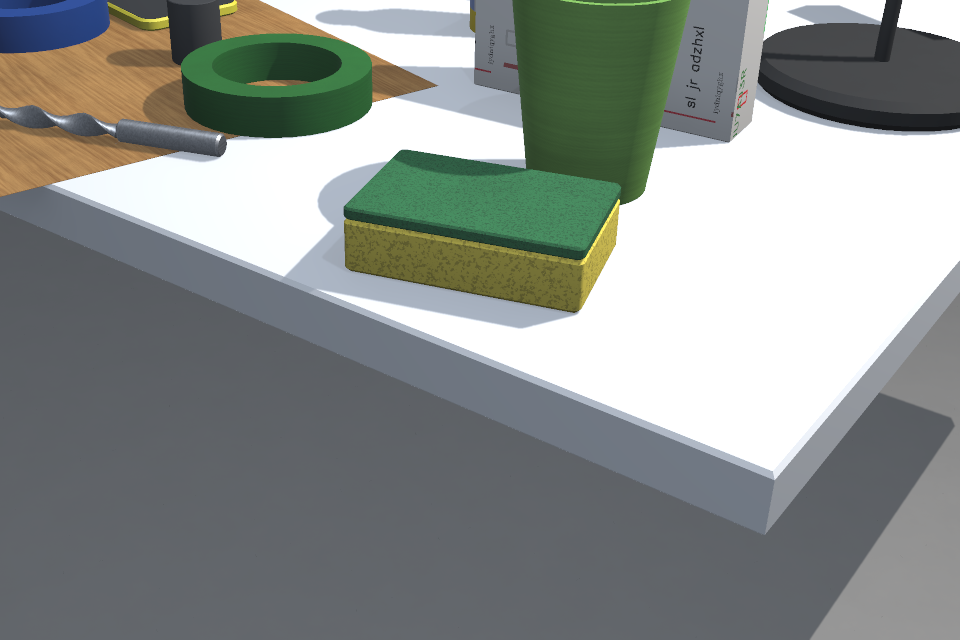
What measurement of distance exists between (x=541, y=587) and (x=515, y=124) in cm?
88.5

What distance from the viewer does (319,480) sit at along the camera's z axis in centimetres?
169.0

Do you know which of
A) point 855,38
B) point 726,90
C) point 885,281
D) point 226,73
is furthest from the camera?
point 855,38

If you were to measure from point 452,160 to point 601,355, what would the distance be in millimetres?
142

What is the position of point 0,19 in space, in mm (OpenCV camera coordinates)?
(-305, -191, 822)

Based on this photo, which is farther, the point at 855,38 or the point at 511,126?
the point at 855,38

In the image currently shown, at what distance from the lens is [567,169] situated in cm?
65.0

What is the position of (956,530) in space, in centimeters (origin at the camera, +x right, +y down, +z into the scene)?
(60.4, 26.7, 163.9)

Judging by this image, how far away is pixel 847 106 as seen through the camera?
2.494 ft

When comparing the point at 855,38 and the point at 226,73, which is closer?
the point at 226,73

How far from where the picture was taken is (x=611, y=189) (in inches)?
23.72

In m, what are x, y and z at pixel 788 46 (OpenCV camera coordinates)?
(0.199, -0.177, 0.836)

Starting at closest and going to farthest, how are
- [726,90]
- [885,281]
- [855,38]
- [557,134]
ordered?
[885,281] < [557,134] < [726,90] < [855,38]

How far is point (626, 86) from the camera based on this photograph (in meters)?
0.620

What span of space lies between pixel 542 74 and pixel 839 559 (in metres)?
1.120

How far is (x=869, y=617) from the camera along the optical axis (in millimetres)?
1499

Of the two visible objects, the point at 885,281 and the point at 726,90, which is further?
the point at 726,90

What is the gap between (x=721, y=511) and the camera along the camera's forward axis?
1.615 ft

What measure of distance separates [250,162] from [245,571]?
935mm

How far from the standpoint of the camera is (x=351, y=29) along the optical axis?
35.30 inches

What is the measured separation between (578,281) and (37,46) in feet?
1.508

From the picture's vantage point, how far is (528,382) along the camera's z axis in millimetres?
524

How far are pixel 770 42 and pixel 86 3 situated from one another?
0.449 metres
